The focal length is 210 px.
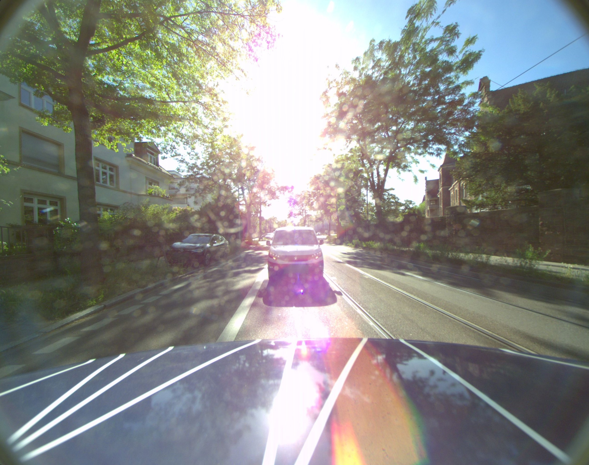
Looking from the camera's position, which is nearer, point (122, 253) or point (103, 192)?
point (122, 253)

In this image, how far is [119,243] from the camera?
402 inches

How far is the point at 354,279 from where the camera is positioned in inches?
286

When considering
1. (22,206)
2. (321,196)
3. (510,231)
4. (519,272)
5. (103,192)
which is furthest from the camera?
(321,196)

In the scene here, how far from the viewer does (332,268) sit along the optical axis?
30.4ft

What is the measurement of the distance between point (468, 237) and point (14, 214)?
23.7m

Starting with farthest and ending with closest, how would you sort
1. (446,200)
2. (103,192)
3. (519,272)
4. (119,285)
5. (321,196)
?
1. (446,200)
2. (321,196)
3. (103,192)
4. (519,272)
5. (119,285)

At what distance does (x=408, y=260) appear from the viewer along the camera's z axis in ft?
37.4

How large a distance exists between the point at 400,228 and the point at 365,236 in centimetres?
827

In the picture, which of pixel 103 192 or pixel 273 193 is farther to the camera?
pixel 273 193

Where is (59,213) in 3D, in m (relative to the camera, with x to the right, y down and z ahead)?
(-14.08, -1.29, 12.34)

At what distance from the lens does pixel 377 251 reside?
608 inches

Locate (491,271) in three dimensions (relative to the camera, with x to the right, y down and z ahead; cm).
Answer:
(699, 132, 737)

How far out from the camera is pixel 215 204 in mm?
27373

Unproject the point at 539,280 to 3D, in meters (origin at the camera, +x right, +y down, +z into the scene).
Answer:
(7.11, 1.34, 6.03)

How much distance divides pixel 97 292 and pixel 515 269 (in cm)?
1190

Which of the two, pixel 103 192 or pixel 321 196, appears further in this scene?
pixel 321 196

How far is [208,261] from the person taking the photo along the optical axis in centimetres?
1052

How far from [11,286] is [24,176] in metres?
8.27

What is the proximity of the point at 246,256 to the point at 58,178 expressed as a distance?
1182 cm

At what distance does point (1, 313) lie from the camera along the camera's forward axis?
3.75 m

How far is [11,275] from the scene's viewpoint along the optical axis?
6161 millimetres

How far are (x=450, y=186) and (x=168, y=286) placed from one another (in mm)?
67227
